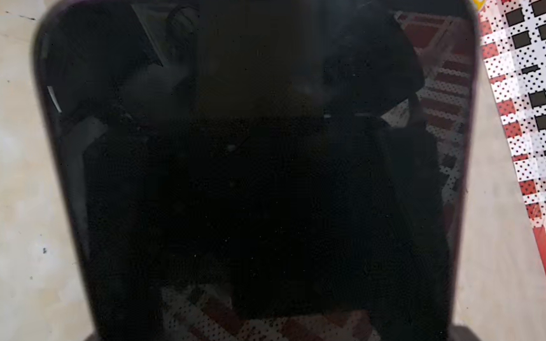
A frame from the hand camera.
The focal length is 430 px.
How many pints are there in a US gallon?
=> 8 pints
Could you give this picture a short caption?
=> Dark panel with faint reflections
i need the depth for the point at (254,179)
I need it in inches.
=> 3.1
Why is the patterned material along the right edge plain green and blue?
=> It isn't green and blue; its pattern is mainly red, black and white.
Which object has the greater depth, the spot at (435,319) or the spot at (42,333)?
=> spot at (42,333)
Tell me the distance from the viewpoint to the spot at (182,171). I need it in inches.
=> 3.1
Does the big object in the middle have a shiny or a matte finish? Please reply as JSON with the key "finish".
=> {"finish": "shiny"}
